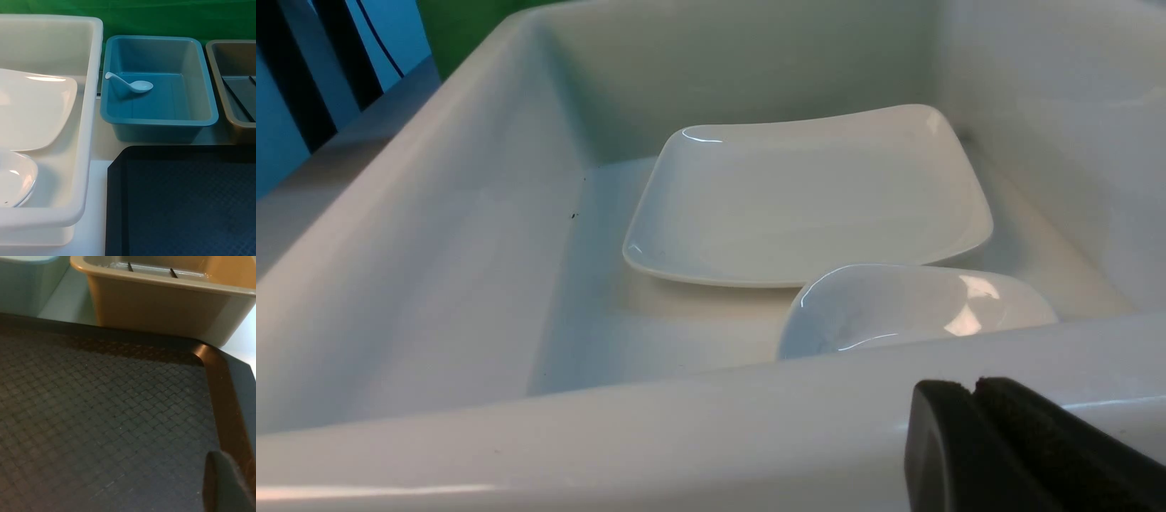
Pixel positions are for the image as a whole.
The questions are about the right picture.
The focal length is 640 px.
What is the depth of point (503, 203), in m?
0.380
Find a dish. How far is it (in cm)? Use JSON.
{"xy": [910, 303], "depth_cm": 35.5}
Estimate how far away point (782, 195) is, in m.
0.500
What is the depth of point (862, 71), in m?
0.566
